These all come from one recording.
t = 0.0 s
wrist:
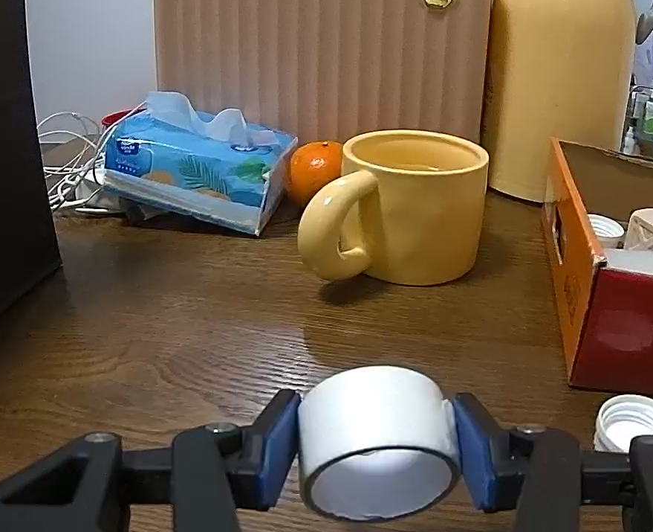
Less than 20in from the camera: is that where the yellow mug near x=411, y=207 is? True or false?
True.
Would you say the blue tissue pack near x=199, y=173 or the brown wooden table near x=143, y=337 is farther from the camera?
The blue tissue pack.
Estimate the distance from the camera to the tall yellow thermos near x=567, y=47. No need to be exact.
Approximately 16in.
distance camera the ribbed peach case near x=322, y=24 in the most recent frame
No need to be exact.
Approximately 17in.
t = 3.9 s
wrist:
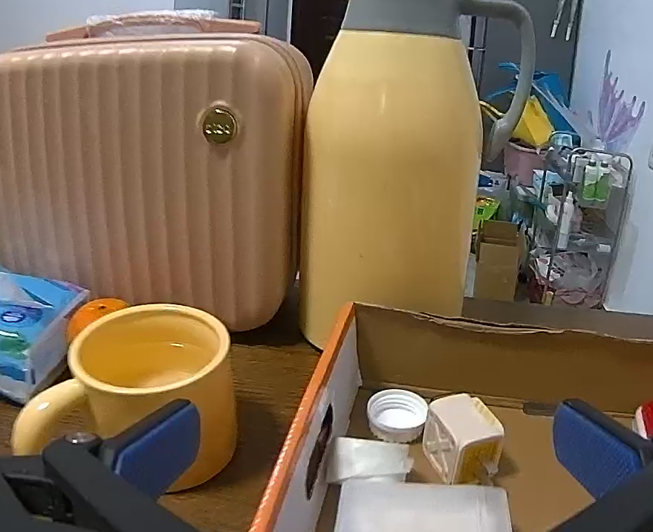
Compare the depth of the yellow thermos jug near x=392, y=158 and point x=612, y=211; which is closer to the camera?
The yellow thermos jug near x=392, y=158.
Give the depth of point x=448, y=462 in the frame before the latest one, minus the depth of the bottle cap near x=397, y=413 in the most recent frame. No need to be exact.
-9in.
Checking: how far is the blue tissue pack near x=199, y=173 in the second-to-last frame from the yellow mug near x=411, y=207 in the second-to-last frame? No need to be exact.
Approximately 6in.
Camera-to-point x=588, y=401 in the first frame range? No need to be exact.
Approximately 10in.
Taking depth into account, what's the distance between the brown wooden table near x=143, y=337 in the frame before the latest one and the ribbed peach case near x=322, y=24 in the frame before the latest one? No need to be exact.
Approximately 11in.
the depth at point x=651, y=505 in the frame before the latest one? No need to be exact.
Approximately 3in.
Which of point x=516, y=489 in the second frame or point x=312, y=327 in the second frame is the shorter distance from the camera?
Point x=516, y=489 in the second frame.
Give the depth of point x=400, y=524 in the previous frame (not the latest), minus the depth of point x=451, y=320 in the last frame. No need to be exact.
-7in.
